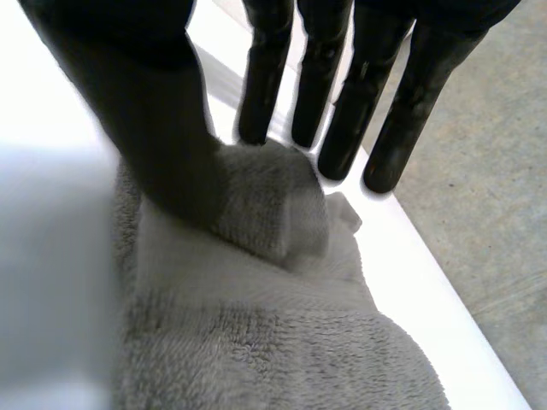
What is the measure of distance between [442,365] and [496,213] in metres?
0.339

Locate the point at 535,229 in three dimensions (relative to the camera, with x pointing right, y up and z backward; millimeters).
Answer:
(426, -44, -536)

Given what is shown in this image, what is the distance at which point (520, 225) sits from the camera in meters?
0.551

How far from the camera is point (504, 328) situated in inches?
20.84

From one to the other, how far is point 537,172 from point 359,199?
1.019 ft

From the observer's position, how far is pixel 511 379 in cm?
50.1

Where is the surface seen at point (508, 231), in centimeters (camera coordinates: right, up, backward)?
(40.0, -4.8, -55.9)

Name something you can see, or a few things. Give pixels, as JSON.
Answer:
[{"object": "towel", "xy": [256, 342]}]

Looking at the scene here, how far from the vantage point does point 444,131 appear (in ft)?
2.218

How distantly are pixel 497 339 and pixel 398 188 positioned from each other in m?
0.319

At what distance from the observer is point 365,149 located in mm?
784

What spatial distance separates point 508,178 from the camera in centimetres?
57.9

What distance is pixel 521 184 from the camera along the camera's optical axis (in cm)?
56.4

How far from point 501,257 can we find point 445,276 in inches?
3.66

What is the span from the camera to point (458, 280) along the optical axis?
0.589 metres
